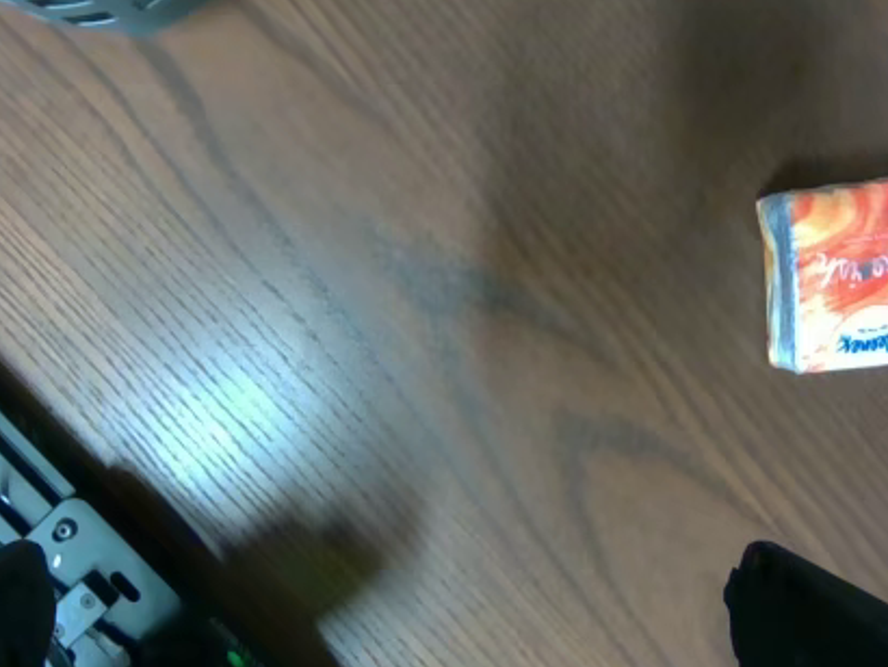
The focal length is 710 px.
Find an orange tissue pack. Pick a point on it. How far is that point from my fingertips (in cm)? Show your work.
Where the fingertips would meet: pixel (377, 586), depth: about 9.5 cm
Orange tissue pack: pixel (839, 228), depth: about 26.9 cm
Forward = object depth - fingertip depth = 26.9 - 9.5 = 17.4 cm
Right of the fingertips: about 17.6 cm
Down from the fingertips: about -7.6 cm
Distance = sqrt(forward^2 + right^2 + down^2) = sqrt(17.4^2 + 17.6^2 + (-7.6)^2) = 25.9 cm
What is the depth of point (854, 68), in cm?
29.6
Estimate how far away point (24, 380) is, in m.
0.324
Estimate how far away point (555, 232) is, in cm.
30.7
